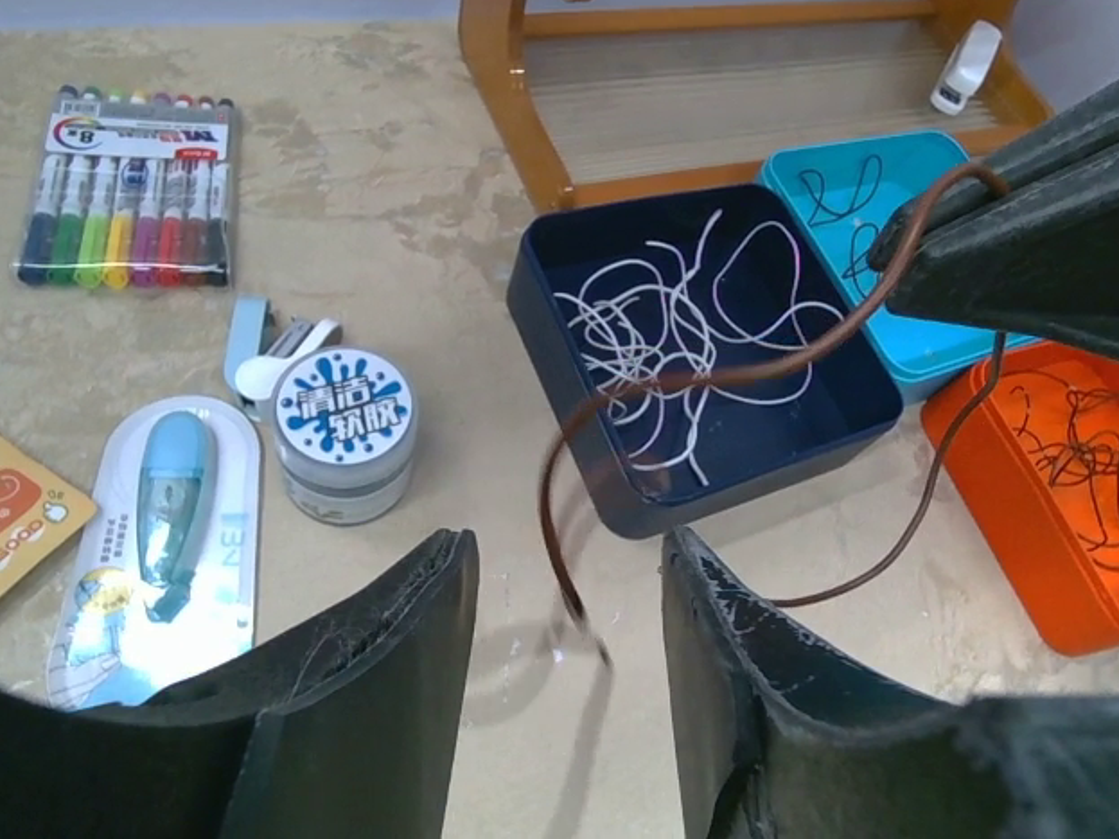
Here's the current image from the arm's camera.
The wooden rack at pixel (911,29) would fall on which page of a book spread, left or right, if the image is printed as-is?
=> right
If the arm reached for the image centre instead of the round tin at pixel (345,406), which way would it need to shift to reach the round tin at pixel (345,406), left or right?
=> left
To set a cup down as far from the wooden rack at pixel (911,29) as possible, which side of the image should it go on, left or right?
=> left
